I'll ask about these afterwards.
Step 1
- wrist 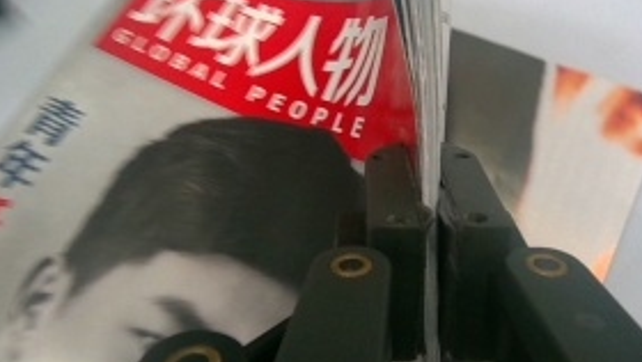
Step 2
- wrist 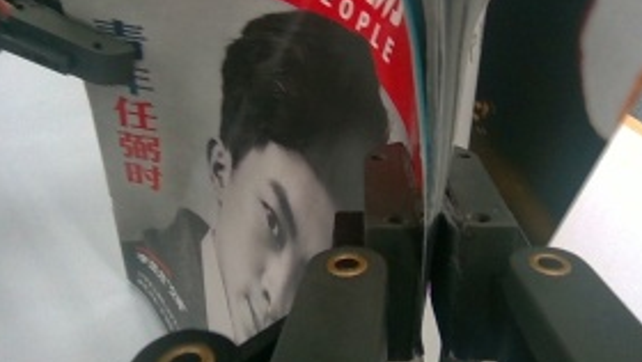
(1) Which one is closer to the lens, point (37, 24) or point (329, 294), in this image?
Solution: Point (329, 294)
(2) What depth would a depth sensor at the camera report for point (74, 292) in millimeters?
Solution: Approx. 326 millimeters
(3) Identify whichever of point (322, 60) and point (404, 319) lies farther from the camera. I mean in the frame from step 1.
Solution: Point (322, 60)
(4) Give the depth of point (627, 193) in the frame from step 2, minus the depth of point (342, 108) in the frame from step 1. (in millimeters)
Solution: 187 millimeters
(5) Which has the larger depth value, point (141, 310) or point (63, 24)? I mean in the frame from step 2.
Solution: Point (141, 310)
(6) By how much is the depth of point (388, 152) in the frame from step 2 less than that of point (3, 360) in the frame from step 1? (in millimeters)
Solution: 47 millimeters
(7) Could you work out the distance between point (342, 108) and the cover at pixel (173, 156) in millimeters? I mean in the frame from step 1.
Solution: Approx. 60 millimeters
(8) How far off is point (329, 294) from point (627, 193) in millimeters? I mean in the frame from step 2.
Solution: Approx. 369 millimeters
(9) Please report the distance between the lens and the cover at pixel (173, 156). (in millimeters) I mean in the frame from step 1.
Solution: Approx. 176 millimeters
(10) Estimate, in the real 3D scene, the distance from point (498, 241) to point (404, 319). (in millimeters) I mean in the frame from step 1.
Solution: Approx. 19 millimeters
